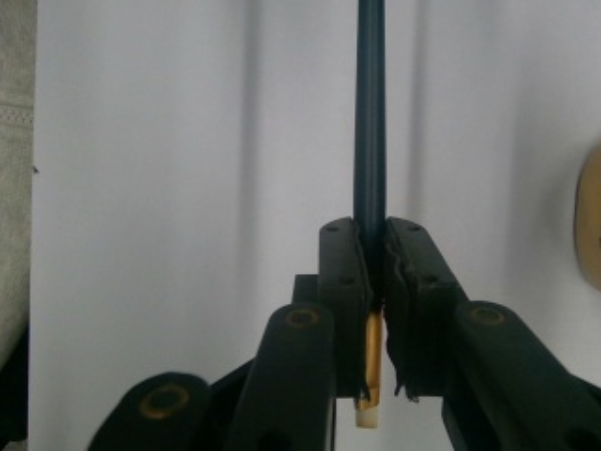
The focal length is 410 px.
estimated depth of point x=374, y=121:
8.6 centimetres.
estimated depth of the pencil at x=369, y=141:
8.7 centimetres.
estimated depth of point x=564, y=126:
18.9 centimetres.
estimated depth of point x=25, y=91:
25.5 centimetres.
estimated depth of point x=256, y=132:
19.8 centimetres.
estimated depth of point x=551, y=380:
5.1 centimetres.
